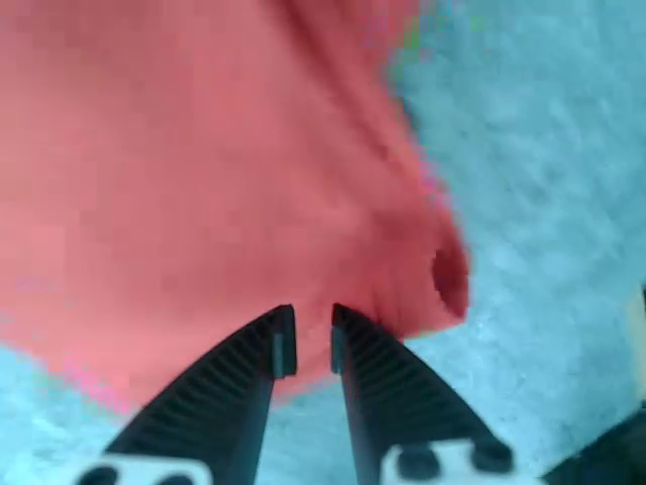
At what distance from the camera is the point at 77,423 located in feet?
0.632

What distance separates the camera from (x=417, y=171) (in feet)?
0.478

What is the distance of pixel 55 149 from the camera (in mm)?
143

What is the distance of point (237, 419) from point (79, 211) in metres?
0.100

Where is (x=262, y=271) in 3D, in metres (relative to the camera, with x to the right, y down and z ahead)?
(-0.021, 0.010, 0.162)

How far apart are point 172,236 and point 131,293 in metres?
0.029

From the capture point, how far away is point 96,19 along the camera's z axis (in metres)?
0.128

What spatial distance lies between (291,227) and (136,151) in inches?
2.14

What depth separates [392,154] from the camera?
144 millimetres

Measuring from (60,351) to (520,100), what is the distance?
186 mm

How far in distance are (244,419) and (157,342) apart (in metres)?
0.097

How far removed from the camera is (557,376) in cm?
18.6

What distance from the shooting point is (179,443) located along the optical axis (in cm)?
8.3

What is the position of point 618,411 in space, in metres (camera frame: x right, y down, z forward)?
(0.128, 0.072, 0.196)

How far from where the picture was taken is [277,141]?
14.3 cm

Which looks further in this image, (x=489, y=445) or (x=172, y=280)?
(x=172, y=280)

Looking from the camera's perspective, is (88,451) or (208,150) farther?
(88,451)

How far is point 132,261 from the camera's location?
160mm

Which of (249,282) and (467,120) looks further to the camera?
(249,282)

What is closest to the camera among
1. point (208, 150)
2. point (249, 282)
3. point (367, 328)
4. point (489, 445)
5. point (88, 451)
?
point (489, 445)

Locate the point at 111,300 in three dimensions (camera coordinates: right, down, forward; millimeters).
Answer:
(-77, 21, 167)

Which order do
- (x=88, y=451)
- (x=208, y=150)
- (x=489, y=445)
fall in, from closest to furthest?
(x=489, y=445) < (x=208, y=150) < (x=88, y=451)

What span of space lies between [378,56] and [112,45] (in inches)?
3.01
